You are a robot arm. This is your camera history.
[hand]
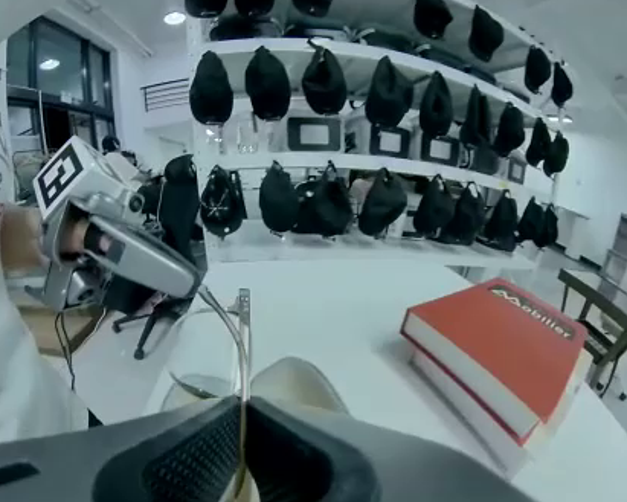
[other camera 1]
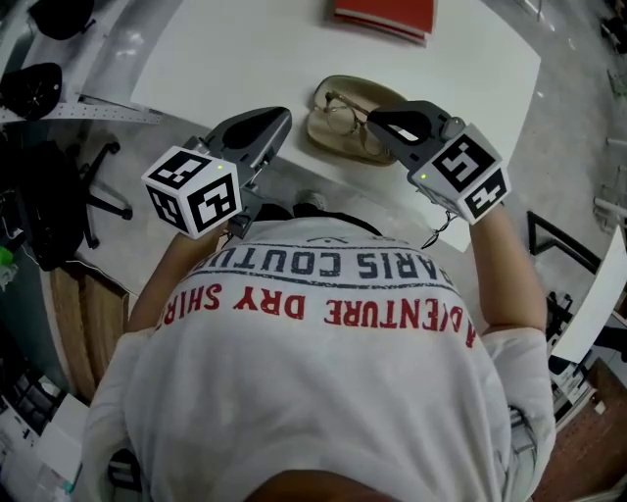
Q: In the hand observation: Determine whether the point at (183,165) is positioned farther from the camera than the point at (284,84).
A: yes
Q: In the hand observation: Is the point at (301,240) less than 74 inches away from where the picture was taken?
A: yes
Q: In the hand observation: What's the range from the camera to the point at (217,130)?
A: approx. 29.0 inches
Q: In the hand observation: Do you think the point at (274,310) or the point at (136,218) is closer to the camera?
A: the point at (136,218)
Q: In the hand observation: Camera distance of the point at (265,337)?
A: approx. 11.3 inches
